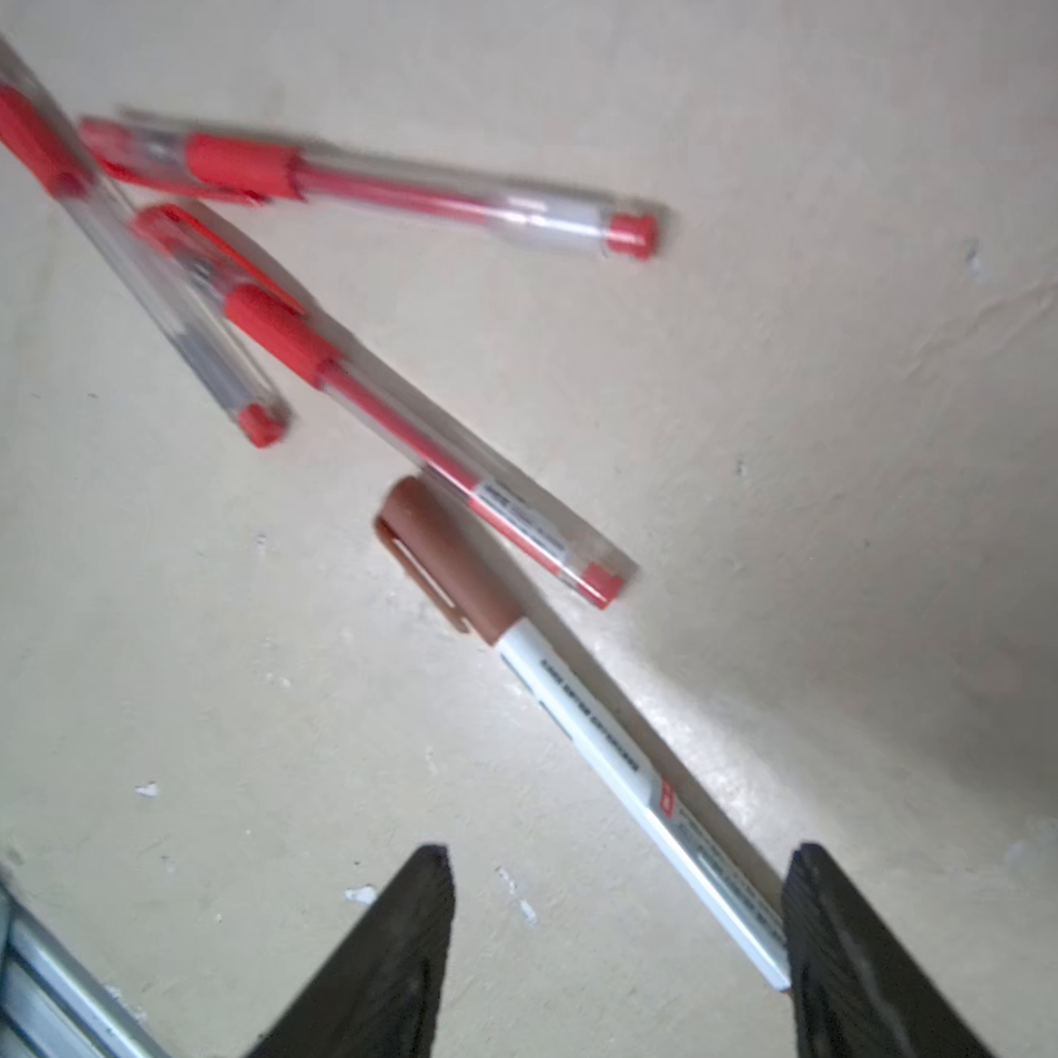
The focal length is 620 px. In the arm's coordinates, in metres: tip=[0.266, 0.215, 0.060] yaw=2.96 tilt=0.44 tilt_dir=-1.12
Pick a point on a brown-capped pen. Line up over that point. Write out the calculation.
Brown-capped pen: at (579, 718)
Going straight down, the gripper lands at: (681, 747)
Gap right in the picture ≈ -0.023 m
Gap up in the picture ≈ 0.006 m
Picture right, in the arm's axes = (cos(yaw), sin(yaw)) = (cos(2.96), sin(2.96)) = (-0.984, 0.181)
Picture up, in the arm's axes = (-sin(yaw), cos(yaw)) = (-0.181, -0.984)
Move = gap right * picture right + gap up * picture up = -0.023 * (-0.984, 0.181) + 0.006 * (-0.181, -0.984) = (0.022, -0.010) m
Target = tip + move = (0.266, 0.215) + (0.022, -0.010) = (0.288, 0.205) m
Length of the move = sqrt(0.022^2 + (-0.010)^2) = 0.024 m
Lined up already (within 0.02 m)? 0.024 >= 0.02, so no
